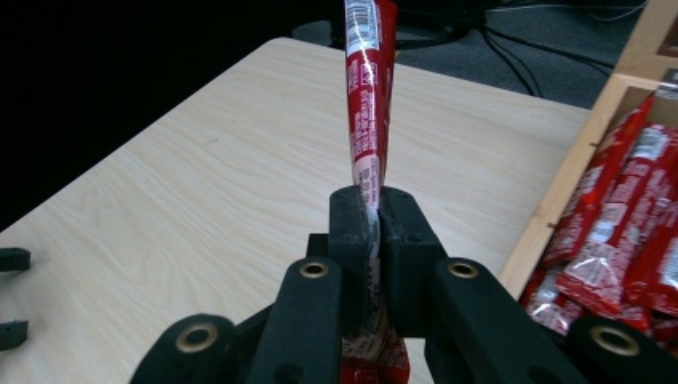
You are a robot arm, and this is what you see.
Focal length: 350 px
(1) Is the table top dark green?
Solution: No, the table top is a light wood colour.
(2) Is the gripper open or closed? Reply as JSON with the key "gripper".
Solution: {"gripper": "closed"}
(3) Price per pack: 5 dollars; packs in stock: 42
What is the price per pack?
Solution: 5 dollars
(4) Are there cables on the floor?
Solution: Yes, there are cables on the floor behind the table.
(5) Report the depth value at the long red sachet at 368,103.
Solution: 109 millimetres
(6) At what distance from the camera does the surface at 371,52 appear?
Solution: 113 millimetres
